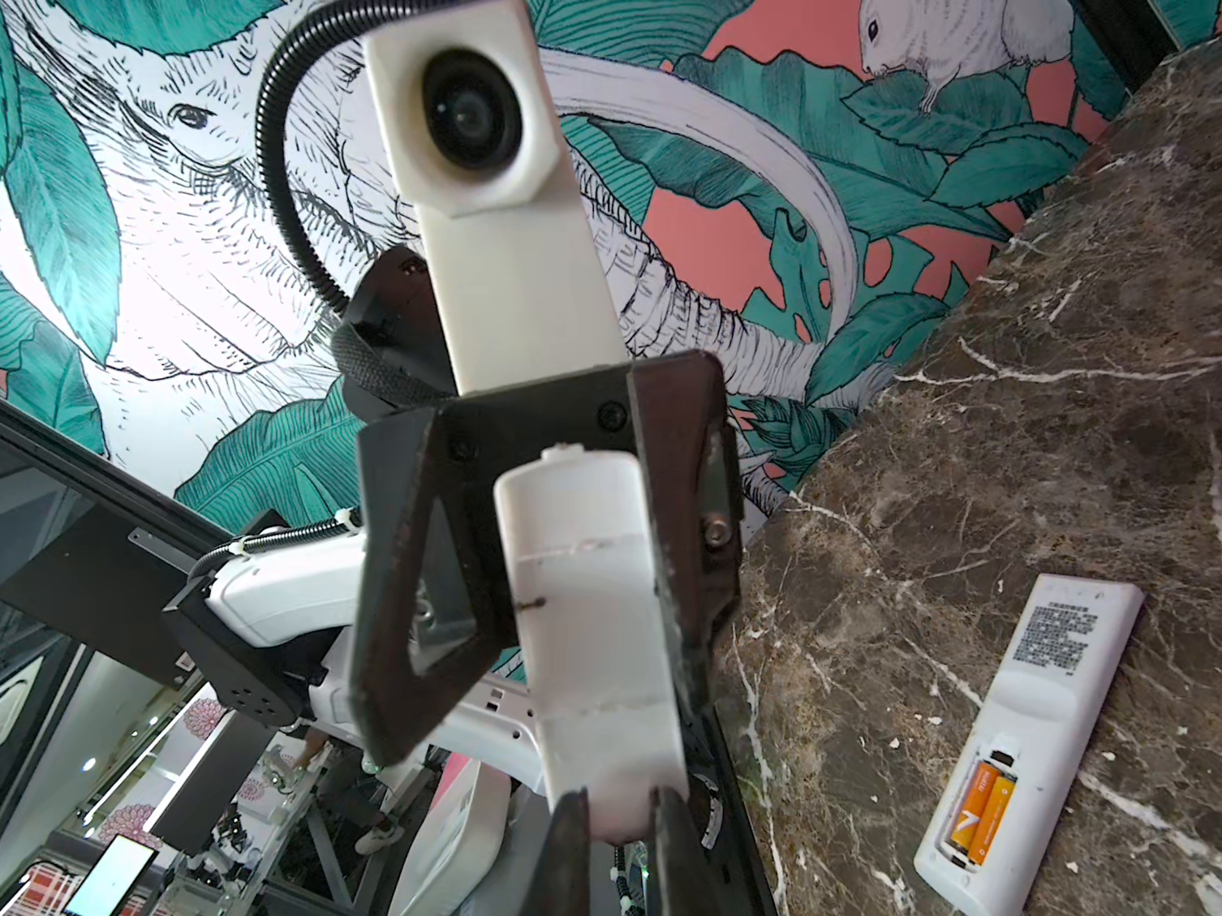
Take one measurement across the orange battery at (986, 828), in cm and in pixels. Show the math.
Actual size ≈ 4.4 cm
Endpoints: (973, 862), (1006, 778)
Size in the image = √((1006 - 973)² + (862 - 778)²) = 90 px
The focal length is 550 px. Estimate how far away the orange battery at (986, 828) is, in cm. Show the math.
Depth = focal length × actual size / size in the image = 550 × 4.4 / 90 = 26.9 cm
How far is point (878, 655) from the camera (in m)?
0.420
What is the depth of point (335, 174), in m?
0.553
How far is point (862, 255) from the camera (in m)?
0.615
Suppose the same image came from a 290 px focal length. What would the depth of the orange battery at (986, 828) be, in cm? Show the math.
Depth = focal length × actual size / size in the image = 290 × 4.4 / 90 = 14.2 cm
